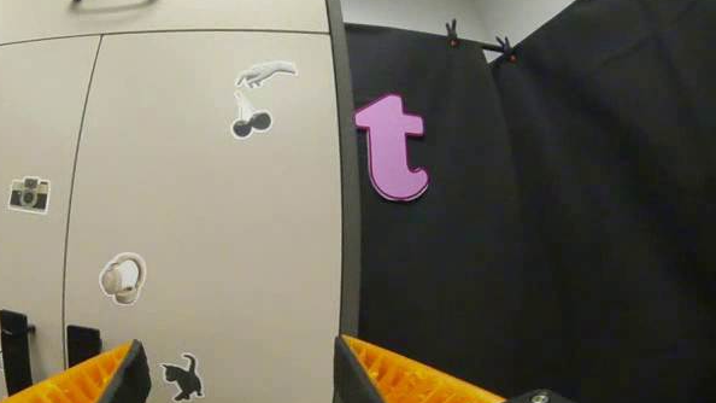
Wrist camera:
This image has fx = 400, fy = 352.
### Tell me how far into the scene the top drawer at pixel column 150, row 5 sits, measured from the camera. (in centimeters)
35 centimeters.

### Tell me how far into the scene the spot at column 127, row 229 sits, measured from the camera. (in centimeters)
30 centimeters.

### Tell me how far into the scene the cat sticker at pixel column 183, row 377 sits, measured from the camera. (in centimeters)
29 centimeters.

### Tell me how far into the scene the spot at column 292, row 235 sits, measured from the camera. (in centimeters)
34 centimeters.

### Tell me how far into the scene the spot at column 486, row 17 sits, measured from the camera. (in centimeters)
181 centimeters.

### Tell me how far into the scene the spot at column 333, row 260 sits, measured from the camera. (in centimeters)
35 centimeters.

